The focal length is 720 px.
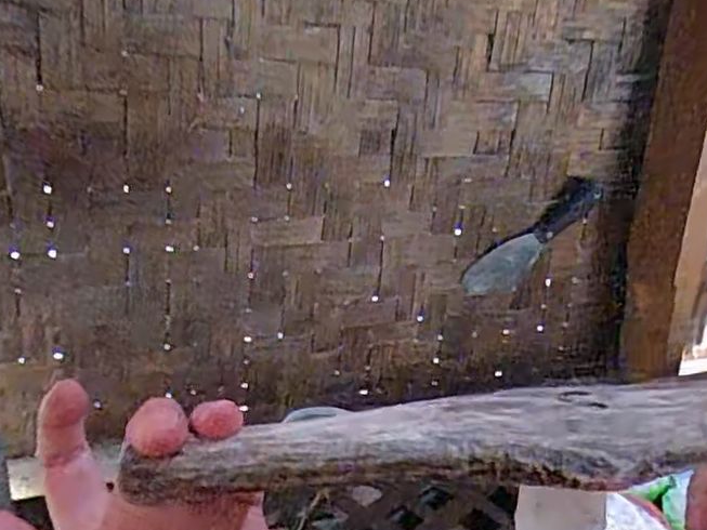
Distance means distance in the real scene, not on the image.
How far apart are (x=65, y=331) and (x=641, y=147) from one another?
26.24 inches

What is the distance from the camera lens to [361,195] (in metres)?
0.759

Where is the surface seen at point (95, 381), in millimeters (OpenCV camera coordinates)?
(-261, 118, 741)

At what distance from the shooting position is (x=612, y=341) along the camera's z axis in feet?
3.107

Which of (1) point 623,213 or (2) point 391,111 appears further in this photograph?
(1) point 623,213

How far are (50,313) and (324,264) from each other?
0.900 ft

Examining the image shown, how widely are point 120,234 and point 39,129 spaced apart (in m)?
0.116

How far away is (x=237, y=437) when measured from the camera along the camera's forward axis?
239 millimetres

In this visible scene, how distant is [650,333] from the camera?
3.125 feet

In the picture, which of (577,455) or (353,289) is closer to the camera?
(577,455)

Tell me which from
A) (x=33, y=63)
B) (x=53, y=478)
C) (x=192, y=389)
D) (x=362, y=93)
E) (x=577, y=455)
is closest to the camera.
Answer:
(x=577, y=455)

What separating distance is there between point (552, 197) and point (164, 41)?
1.484 ft

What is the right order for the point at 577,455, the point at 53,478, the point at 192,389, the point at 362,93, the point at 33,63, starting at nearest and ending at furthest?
the point at 577,455 → the point at 53,478 → the point at 33,63 → the point at 362,93 → the point at 192,389

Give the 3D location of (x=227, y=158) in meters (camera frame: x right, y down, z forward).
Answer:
(-0.119, -0.101, 0.693)

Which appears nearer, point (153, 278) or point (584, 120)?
point (153, 278)

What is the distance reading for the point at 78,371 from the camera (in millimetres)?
735

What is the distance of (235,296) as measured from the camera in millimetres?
758

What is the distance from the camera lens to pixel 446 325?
86.4 cm

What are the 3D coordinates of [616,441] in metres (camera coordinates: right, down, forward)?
(0.087, 0.058, 0.237)

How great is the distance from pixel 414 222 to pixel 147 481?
1.928 ft

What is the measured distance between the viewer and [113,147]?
2.175 feet

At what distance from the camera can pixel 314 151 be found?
2.352 feet

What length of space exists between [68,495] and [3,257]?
1.520ft
